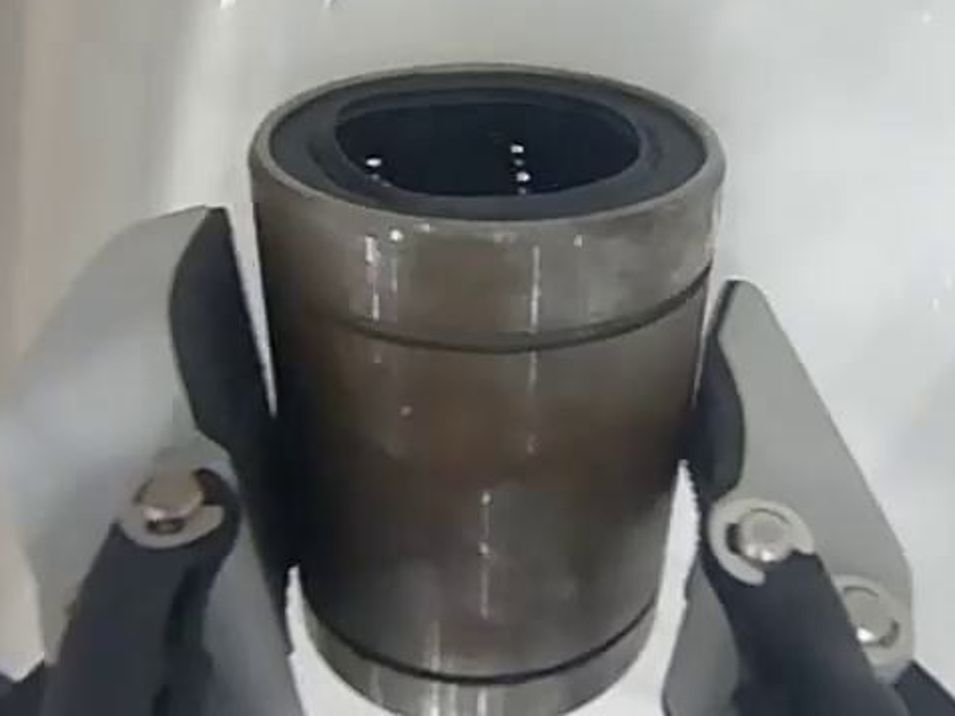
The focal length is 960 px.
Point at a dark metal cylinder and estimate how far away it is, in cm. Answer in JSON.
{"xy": [486, 257], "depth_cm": 8.9}
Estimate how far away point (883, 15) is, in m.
0.116
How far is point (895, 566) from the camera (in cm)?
9.1
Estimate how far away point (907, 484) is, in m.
0.150
